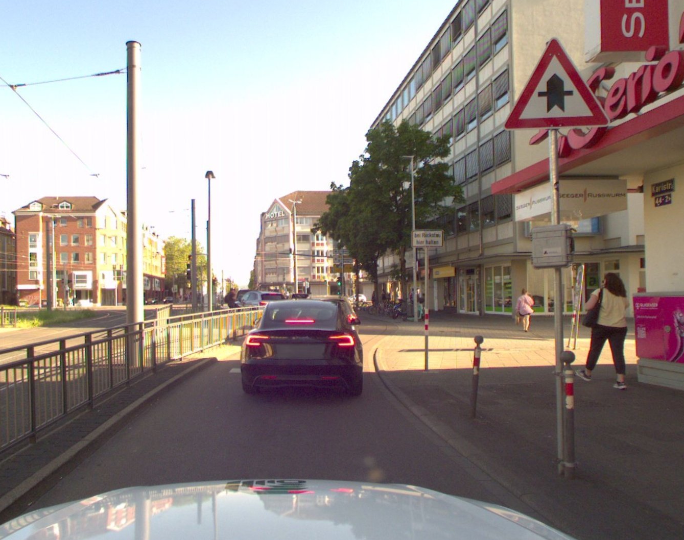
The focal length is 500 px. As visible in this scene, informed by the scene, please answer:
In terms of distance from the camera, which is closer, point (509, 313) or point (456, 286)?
point (509, 313)

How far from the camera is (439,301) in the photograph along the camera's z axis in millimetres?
37730

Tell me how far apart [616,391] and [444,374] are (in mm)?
2570

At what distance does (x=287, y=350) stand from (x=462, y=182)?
94.8 ft

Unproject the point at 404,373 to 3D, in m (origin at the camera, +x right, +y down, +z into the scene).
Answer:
(1.04, 1.89, 9.30)

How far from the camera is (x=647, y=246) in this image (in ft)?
29.0

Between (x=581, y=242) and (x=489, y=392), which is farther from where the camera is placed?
(x=581, y=242)

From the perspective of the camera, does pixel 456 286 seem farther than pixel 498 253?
Yes

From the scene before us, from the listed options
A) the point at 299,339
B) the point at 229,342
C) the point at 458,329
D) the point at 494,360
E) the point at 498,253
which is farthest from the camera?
the point at 498,253

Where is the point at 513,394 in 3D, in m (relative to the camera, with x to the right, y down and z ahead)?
(2.34, 1.76, 7.51)

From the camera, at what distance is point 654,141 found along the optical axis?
7.26 m

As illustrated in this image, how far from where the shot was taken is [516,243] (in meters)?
27.5

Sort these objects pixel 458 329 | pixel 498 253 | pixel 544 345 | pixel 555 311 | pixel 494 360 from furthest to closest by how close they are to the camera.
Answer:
pixel 498 253
pixel 458 329
pixel 544 345
pixel 494 360
pixel 555 311

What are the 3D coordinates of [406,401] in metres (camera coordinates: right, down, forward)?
(0.81, 1.80, 6.98)

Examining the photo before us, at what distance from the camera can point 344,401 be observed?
693 cm

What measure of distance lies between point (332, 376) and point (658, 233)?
561 centimetres

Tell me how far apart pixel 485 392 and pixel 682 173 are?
4.22 metres

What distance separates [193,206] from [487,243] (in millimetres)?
16900

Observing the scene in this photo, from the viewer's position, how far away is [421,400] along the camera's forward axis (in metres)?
6.97

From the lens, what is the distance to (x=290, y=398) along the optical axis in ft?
22.7

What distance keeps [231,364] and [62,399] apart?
18.5 ft

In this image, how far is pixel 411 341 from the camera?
15275 millimetres

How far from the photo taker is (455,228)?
34.7m
